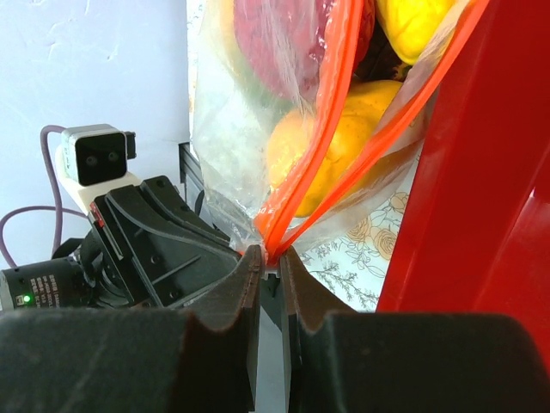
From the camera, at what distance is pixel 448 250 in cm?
16.9

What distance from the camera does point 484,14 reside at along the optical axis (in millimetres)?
114

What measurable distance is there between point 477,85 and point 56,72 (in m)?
0.63

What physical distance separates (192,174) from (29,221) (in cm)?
31.7

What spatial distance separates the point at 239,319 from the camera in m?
0.07

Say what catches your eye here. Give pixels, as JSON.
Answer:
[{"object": "dark red fruit", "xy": [288, 44]}, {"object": "zipper", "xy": [318, 138]}]

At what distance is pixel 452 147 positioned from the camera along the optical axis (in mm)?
134

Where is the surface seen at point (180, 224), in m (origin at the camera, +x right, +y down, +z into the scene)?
(-0.071, 0.010, 0.253)

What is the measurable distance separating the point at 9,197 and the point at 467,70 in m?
0.72

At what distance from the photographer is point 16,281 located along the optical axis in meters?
0.26

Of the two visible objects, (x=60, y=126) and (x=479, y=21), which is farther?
(x=60, y=126)

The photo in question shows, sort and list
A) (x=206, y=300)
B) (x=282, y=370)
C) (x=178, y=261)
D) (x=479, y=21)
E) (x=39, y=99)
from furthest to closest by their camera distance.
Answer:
(x=39, y=99), (x=282, y=370), (x=178, y=261), (x=479, y=21), (x=206, y=300)

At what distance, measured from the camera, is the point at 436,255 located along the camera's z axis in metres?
0.17

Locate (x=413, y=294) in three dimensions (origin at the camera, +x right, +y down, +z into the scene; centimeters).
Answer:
(7.2, 4.4, 17.4)

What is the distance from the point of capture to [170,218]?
0.26 metres

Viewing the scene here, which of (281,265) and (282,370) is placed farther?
(282,370)

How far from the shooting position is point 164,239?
249mm

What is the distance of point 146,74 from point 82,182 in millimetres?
431
